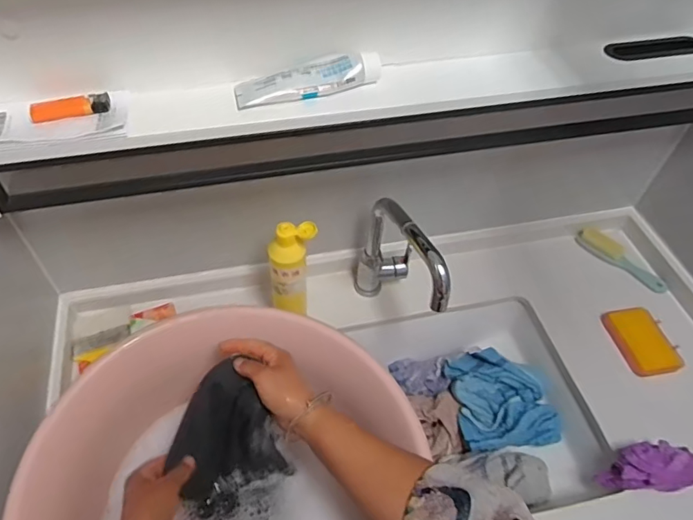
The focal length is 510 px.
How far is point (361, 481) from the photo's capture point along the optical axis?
0.489 metres

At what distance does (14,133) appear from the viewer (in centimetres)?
50.4

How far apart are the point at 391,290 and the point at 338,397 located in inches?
11.64

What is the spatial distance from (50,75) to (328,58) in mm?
311

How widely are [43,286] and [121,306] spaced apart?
4.93 inches

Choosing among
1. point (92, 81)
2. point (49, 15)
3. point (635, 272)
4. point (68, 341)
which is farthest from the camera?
point (635, 272)

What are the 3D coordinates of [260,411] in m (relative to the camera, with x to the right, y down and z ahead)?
(-0.095, 0.166, 0.555)

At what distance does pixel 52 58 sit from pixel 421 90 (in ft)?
1.472

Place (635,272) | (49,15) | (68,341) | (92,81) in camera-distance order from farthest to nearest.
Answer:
(635,272)
(68,341)
(92,81)
(49,15)

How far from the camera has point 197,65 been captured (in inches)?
24.43

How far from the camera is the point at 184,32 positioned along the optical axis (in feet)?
1.967

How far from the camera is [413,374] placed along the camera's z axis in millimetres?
906

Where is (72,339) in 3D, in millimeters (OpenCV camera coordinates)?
(-440, 128, 791)

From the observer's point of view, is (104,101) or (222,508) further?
(222,508)

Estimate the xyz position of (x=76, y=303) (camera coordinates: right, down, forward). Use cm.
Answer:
(-44.2, 7.2, 80.4)

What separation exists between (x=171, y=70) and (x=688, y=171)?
78.0 centimetres

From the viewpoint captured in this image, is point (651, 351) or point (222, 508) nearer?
point (222, 508)

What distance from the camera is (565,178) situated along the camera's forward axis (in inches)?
38.52

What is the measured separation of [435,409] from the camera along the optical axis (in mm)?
857

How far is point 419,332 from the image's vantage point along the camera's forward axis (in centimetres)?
95.8

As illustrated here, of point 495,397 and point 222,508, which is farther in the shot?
point 495,397

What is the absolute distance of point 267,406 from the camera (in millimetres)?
546

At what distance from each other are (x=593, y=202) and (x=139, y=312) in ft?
2.724
